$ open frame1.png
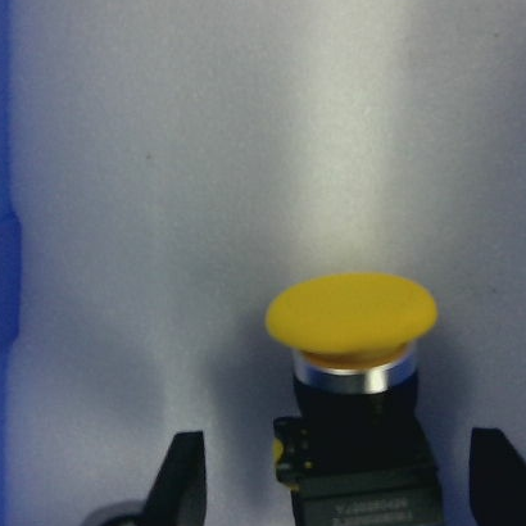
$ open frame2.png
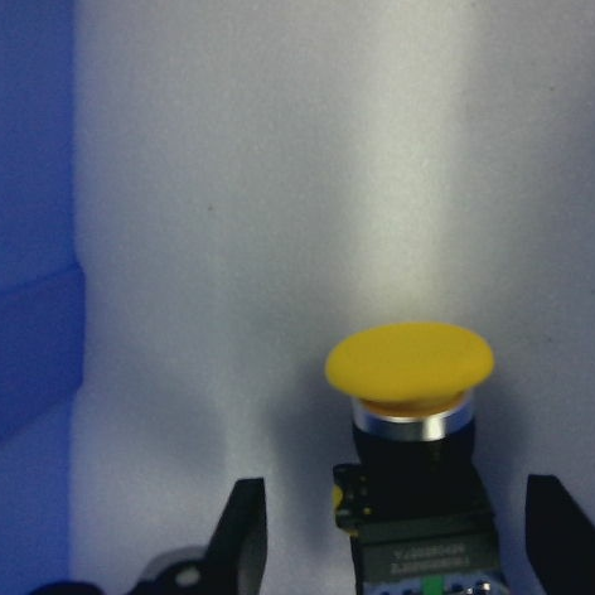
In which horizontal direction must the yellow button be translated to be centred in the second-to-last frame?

left

